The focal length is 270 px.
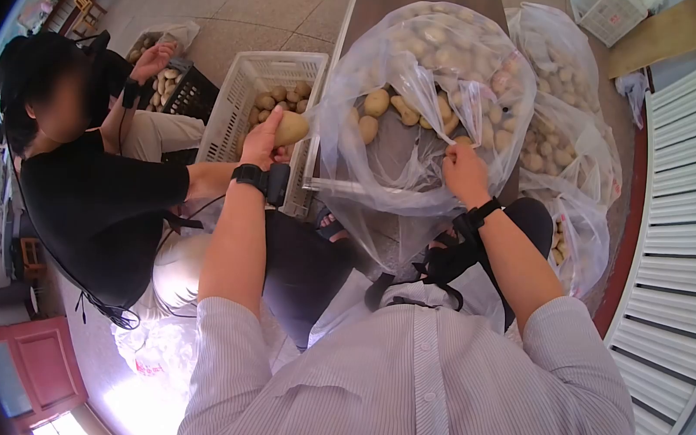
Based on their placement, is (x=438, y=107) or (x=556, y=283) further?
(x=438, y=107)

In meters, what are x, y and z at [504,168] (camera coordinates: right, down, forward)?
(0.364, -0.116, 0.541)

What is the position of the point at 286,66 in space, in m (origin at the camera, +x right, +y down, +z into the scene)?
(-0.200, -0.473, 0.730)

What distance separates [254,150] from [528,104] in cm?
65.1

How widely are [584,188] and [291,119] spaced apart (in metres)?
0.90

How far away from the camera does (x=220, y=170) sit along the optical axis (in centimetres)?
54.5

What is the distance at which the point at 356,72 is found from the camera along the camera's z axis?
575 millimetres

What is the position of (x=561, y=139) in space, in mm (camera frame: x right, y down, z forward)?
(730, -272, 671)

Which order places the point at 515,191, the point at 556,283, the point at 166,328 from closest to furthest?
1. the point at 556,283
2. the point at 515,191
3. the point at 166,328

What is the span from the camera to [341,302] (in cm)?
48.9

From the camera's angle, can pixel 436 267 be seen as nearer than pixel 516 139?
No

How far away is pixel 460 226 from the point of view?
19.33 inches

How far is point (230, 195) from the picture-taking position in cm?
40.1

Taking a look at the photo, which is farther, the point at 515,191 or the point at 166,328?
the point at 166,328

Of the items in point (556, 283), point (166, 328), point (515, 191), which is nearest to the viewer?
point (556, 283)

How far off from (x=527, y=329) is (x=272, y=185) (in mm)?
457

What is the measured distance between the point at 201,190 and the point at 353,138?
1.186 feet

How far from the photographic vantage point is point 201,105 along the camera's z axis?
3.055 ft

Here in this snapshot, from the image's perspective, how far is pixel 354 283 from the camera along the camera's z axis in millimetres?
518

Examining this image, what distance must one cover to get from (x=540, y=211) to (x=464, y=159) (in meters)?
0.20

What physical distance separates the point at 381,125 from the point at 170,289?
0.64 metres

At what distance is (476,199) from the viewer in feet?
1.45

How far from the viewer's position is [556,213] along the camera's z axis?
0.68 m
